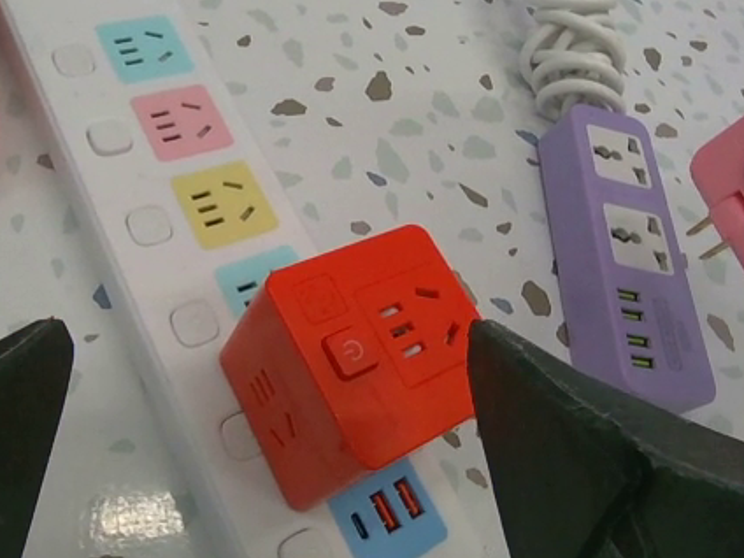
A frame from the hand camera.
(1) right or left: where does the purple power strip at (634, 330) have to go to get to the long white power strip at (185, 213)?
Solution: left
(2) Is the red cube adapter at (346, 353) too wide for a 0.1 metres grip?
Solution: no
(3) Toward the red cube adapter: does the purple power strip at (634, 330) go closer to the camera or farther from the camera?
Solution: closer
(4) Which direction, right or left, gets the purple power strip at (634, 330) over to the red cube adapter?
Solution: left
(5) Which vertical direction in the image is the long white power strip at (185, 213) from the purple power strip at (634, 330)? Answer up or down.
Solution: up
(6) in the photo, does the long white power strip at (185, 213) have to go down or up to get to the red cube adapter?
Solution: down
